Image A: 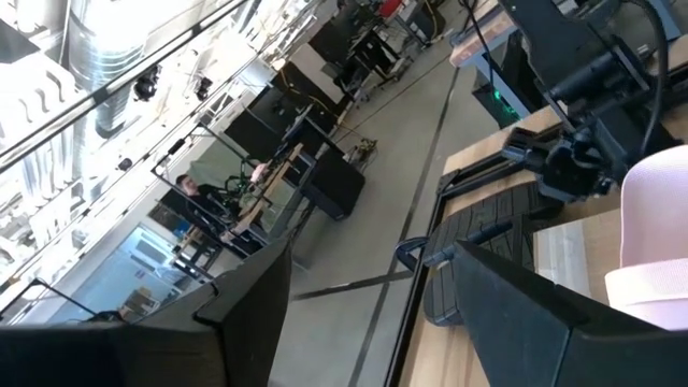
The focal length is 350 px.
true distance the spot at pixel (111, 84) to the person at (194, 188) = 1.25 m
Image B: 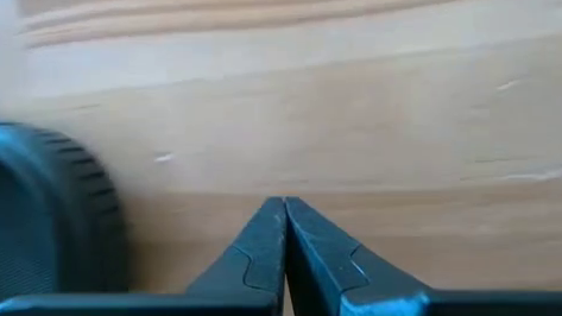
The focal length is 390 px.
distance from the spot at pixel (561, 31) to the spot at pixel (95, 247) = 0.14 m
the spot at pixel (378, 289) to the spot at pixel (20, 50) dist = 0.14 m
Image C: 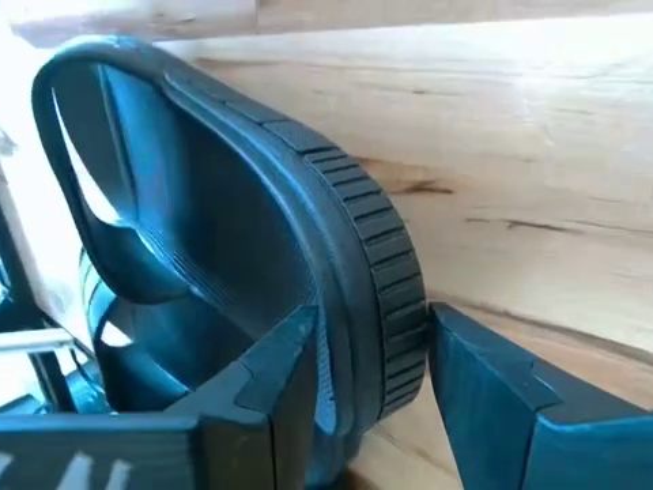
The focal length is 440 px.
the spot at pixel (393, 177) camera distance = 0.16 m
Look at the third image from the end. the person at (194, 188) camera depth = 3.72 m
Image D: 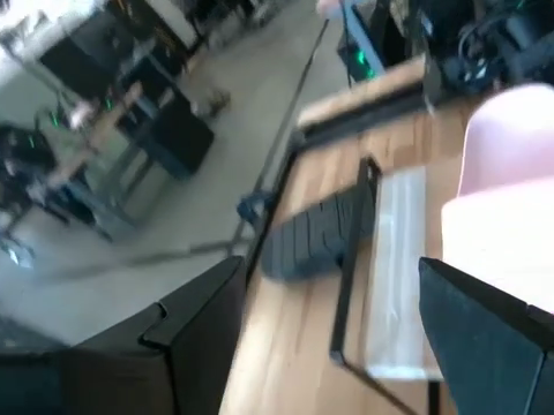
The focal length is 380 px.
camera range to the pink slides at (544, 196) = 0.18 m
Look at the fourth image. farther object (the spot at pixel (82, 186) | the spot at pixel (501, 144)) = The spot at pixel (82, 186)
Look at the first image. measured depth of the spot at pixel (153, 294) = 4.07 m
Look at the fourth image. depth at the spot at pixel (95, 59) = 3.72 m
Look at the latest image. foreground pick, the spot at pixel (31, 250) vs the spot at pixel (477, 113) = The spot at pixel (477, 113)
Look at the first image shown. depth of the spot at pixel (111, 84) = 3.33 m
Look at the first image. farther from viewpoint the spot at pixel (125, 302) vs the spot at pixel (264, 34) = The spot at pixel (264, 34)
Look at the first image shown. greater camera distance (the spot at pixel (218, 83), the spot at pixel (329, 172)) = The spot at pixel (218, 83)
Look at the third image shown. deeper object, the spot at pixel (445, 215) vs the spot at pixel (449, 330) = The spot at pixel (445, 215)
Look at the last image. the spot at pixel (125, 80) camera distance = 3.78 m
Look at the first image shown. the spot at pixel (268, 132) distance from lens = 4.15 m
